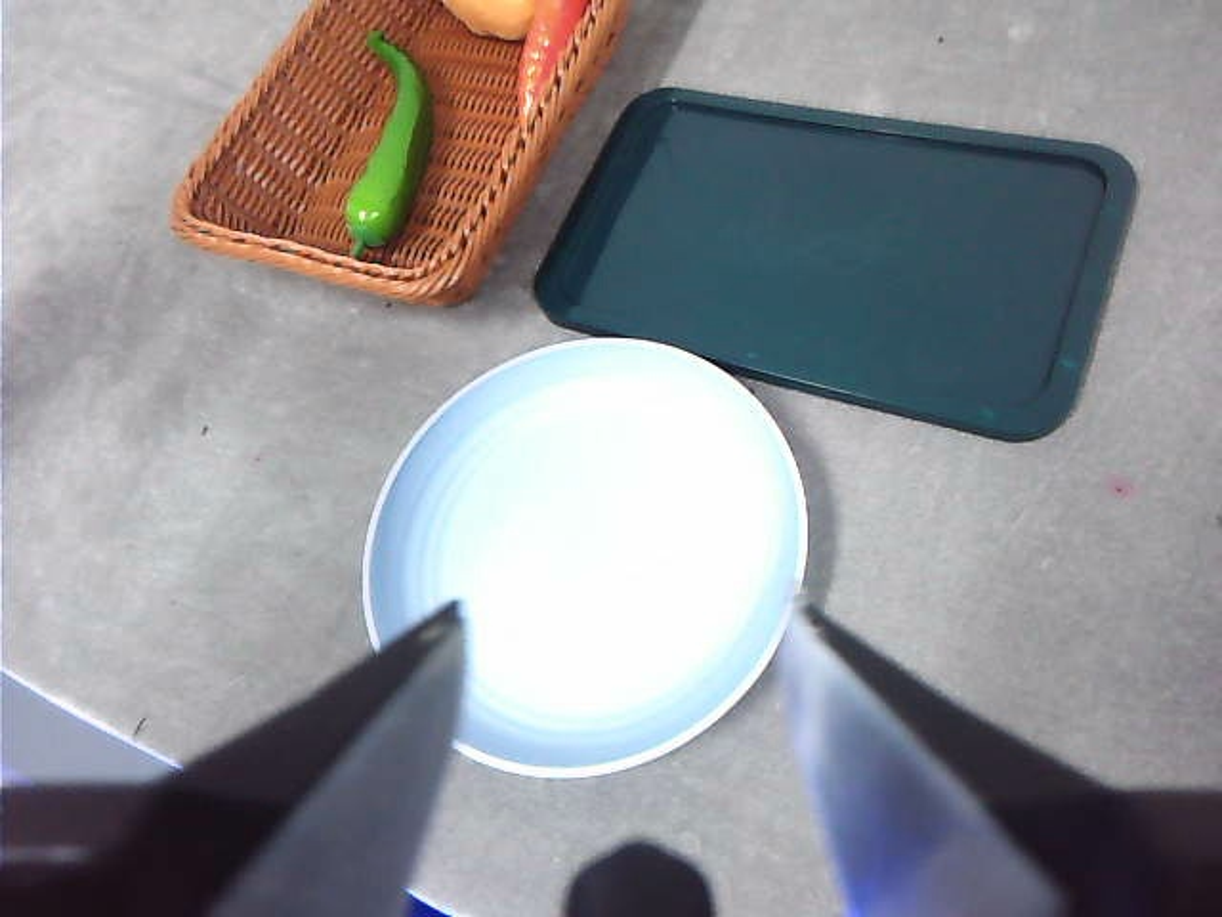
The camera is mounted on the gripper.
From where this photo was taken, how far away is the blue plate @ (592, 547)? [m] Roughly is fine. That's 0.39 metres.
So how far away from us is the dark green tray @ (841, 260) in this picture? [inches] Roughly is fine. About 17 inches from the camera.
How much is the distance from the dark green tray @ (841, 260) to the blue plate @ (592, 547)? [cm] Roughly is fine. Around 18 centimetres, point to point.
